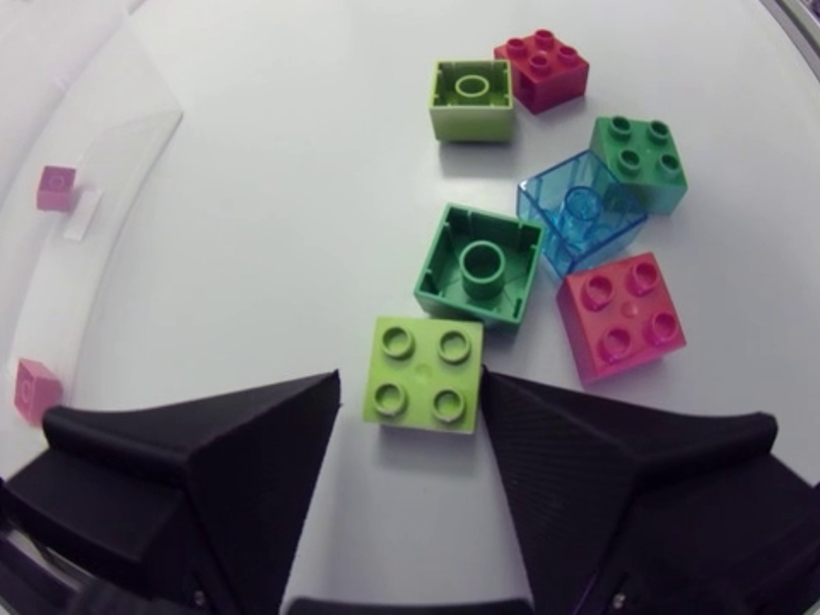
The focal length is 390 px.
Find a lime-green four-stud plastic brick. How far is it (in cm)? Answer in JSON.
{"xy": [426, 366], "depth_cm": 10.3}
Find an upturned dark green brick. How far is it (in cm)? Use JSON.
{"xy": [480, 263], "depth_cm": 11.9}
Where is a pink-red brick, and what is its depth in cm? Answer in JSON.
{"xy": [626, 316], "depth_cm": 9.9}
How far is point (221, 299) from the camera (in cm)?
15.0
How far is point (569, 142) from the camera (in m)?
0.145
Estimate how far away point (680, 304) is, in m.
0.113
